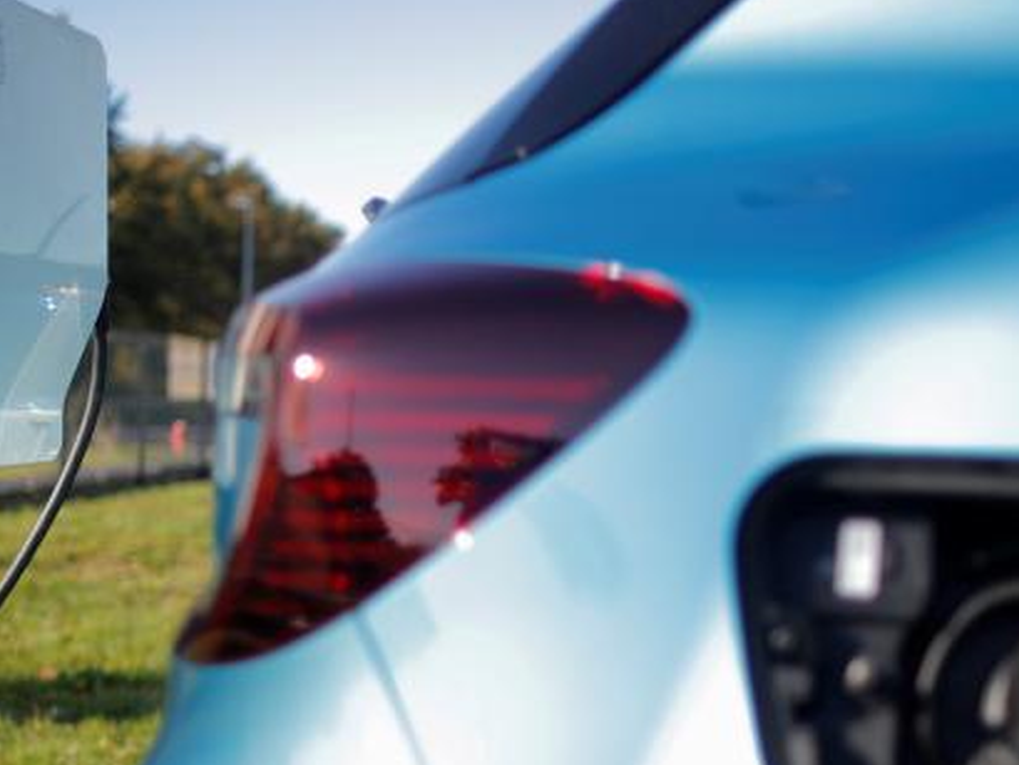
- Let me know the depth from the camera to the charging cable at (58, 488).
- 2.05 m.
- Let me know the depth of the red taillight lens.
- 1.23 m.
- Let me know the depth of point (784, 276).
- 1.20 m.
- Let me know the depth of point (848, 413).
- 1.19 m.
